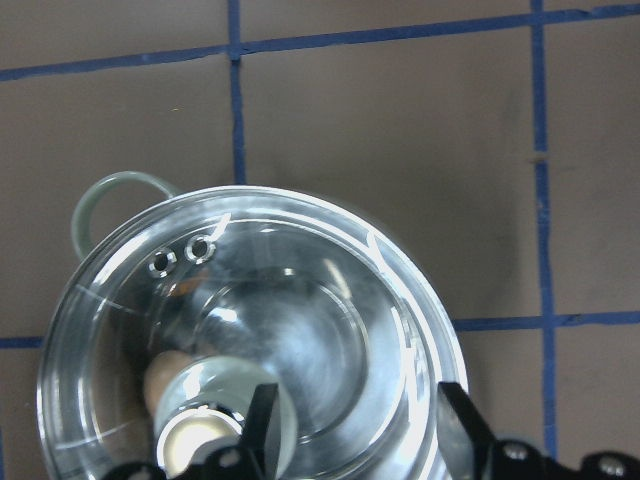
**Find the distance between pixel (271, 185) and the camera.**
~382 millimeters

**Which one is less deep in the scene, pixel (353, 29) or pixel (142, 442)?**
pixel (142, 442)

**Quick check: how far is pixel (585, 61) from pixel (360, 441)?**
~331 millimeters

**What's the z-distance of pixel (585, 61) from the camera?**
~354 millimeters

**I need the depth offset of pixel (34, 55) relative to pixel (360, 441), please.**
~75 millimeters

